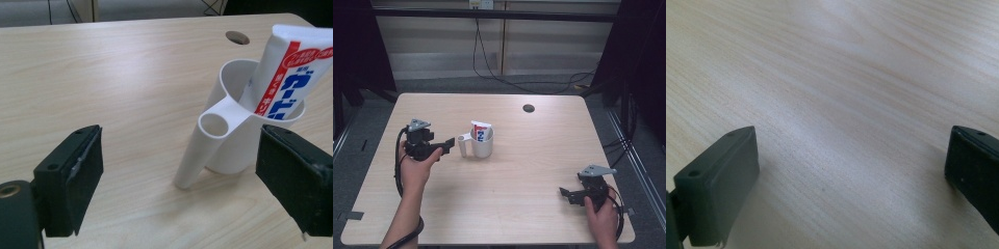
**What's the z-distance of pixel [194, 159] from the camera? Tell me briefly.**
Looks like 176 mm.

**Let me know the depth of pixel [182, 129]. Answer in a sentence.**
It's roughly 275 mm from the lens.

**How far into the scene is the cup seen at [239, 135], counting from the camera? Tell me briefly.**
187 mm.

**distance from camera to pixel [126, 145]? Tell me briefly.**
Looks like 246 mm.

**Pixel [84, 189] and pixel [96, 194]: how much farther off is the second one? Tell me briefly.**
Roughly 129 mm farther from the camera.

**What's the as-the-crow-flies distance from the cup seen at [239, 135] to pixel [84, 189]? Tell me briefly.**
Straight line: 141 mm.

